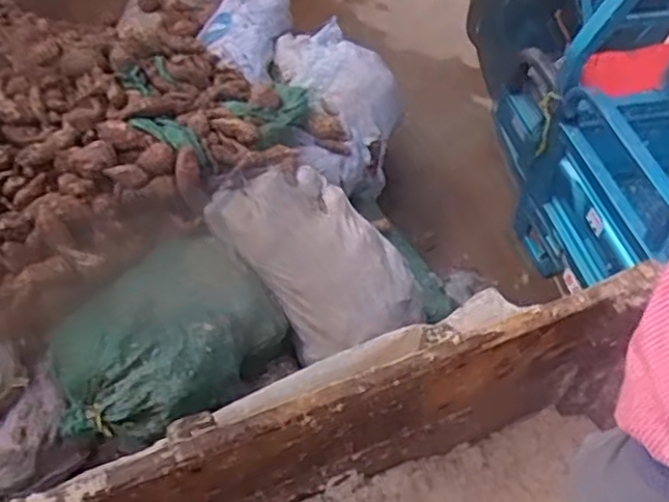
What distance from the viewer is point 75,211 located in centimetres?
192.2

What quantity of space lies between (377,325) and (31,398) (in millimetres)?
923

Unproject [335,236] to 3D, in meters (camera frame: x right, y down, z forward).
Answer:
(0.003, -0.041, 2.112)

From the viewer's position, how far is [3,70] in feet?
8.092

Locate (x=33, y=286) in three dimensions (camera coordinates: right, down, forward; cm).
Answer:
(-73.4, 8.7, 180.0)

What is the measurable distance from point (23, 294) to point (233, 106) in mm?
849

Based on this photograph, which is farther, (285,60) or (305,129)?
(285,60)

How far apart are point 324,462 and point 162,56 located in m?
1.824

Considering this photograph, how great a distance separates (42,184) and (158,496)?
143.1 centimetres

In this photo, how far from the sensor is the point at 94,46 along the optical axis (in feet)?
7.697

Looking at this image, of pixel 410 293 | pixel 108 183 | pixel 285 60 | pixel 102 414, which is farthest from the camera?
pixel 285 60

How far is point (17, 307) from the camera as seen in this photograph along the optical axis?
71.40 inches

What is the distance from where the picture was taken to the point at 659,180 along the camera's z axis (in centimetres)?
163.9

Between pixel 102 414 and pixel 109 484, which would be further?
pixel 102 414

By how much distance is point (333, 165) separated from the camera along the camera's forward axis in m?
2.371

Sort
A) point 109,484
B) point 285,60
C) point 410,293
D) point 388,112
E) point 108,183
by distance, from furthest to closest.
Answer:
1. point 285,60
2. point 388,112
3. point 410,293
4. point 108,183
5. point 109,484

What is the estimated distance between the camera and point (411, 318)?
6.929 feet

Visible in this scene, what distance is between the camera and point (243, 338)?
73.42 inches

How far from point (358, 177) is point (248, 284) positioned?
2.382 ft

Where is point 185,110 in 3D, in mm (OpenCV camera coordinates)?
(-437, -412, 2144)

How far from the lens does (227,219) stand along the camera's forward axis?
1.984 meters

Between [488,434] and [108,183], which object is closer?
[488,434]

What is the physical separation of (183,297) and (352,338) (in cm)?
49.3
